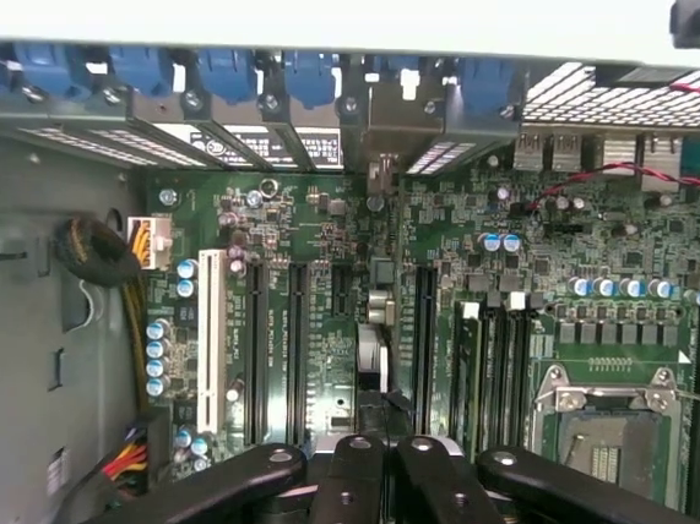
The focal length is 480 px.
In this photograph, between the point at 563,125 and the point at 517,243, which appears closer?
the point at 563,125

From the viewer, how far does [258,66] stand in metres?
0.119

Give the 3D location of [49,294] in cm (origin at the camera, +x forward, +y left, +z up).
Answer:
(17.4, 10.8, -1.2)

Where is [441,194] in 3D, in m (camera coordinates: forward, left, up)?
(0.234, -0.045, 0.033)

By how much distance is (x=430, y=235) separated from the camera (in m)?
0.235

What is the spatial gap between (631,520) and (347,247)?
0.565ft

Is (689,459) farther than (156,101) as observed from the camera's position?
Yes

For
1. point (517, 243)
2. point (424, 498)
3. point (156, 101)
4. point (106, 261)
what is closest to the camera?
point (424, 498)

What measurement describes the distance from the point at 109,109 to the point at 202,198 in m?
0.110

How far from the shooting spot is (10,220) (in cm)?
15.2

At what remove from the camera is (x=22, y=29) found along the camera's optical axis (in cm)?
8.2

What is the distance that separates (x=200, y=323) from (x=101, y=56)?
0.443ft

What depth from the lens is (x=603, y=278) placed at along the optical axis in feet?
0.768

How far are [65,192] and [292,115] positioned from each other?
106mm

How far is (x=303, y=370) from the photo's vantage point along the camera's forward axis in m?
0.239

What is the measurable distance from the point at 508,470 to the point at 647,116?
15.4 centimetres

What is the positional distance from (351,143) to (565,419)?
7.05 inches

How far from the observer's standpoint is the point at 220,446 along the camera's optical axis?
0.239 metres

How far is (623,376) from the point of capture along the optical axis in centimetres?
23.9

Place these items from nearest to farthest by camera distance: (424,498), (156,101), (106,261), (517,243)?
(424,498), (156,101), (106,261), (517,243)

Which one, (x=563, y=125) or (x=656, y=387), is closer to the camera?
(x=563, y=125)

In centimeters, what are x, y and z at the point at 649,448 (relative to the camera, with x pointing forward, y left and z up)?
(24.1, -15.2, -9.5)

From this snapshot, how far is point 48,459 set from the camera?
0.177 meters
